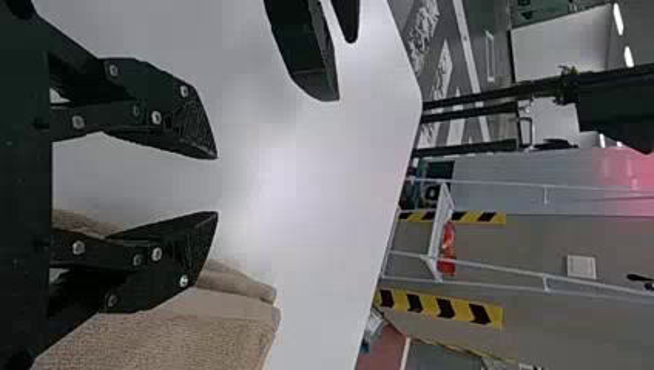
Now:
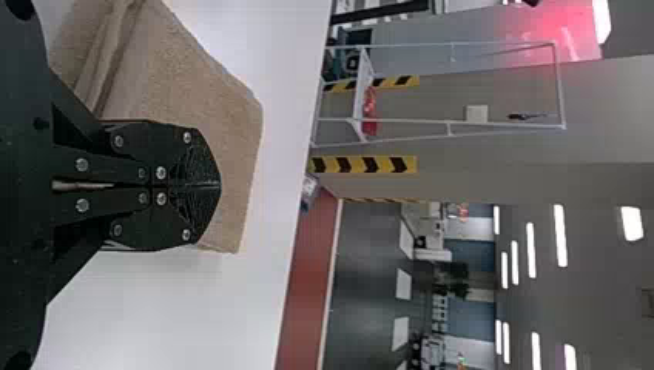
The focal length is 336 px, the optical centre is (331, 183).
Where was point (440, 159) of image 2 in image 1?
[534, 317]
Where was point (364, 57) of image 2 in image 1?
[444, 191]
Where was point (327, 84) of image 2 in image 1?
[404, 211]
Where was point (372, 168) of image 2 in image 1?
[447, 313]
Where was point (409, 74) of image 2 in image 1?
[494, 211]
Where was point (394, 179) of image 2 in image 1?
[473, 331]
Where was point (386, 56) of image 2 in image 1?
[469, 188]
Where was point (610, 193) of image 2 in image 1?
out of view
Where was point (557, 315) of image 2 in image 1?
out of view
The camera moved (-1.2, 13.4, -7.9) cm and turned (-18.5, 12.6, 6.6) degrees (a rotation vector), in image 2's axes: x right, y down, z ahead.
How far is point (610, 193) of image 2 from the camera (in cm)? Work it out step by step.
Match in image 1: out of view, so can't triangulate
Depth by eye ≈ 214.0 cm
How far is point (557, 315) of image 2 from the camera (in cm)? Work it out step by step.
Match in image 1: out of view, so can't triangulate
Depth by eye ≈ 558.7 cm
